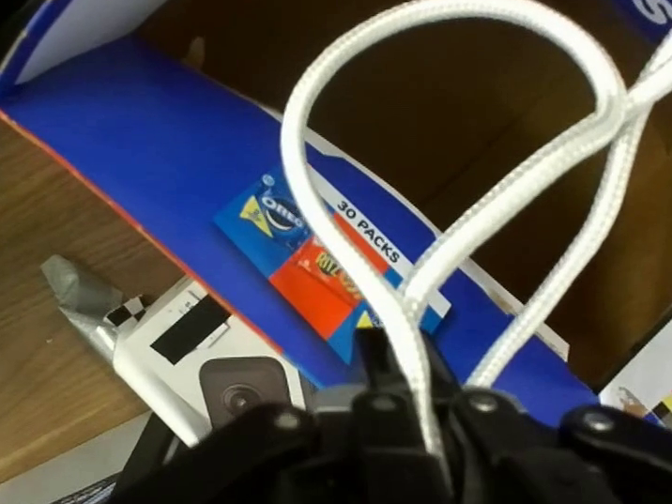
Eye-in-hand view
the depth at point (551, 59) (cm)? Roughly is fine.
About 40 centimeters.
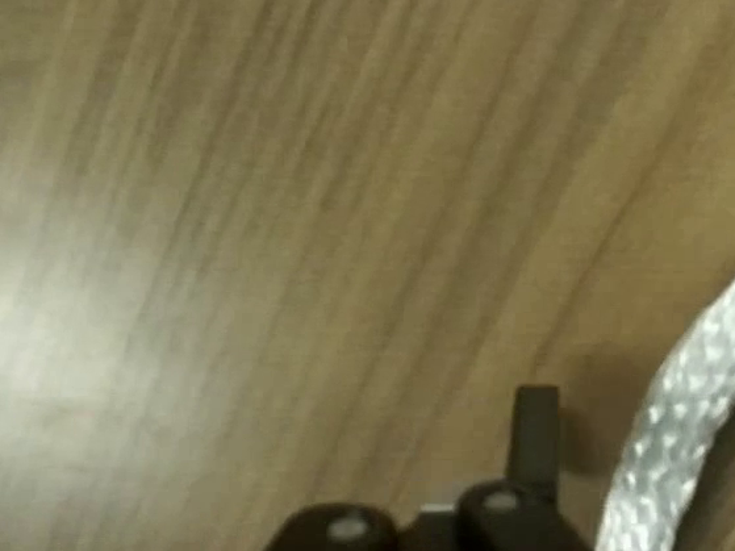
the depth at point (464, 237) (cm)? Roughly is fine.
About 17 centimeters.
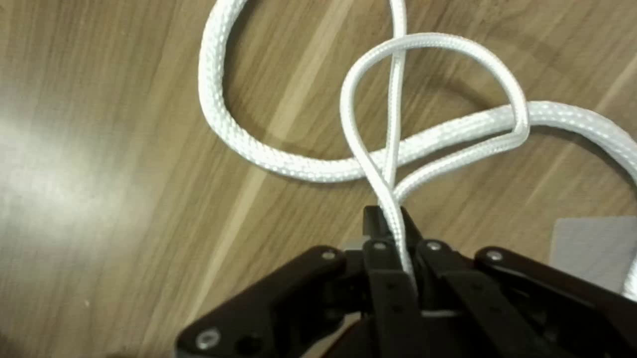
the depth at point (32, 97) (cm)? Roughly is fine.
About 23 centimeters.
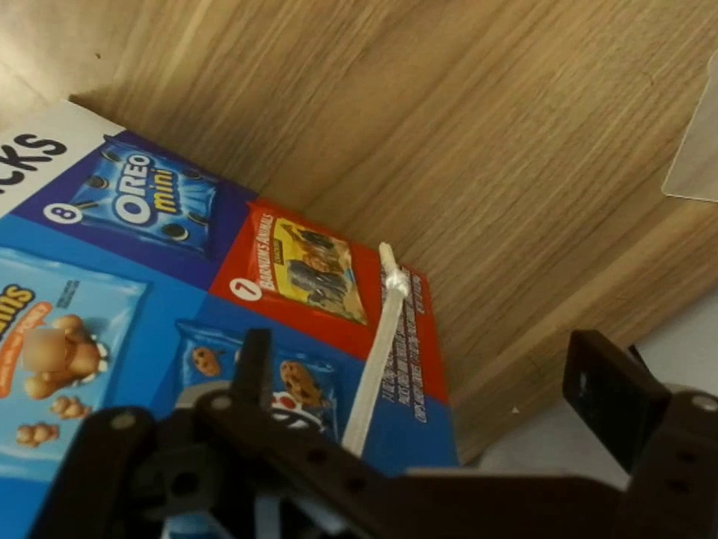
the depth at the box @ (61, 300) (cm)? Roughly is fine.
About 18 centimeters.
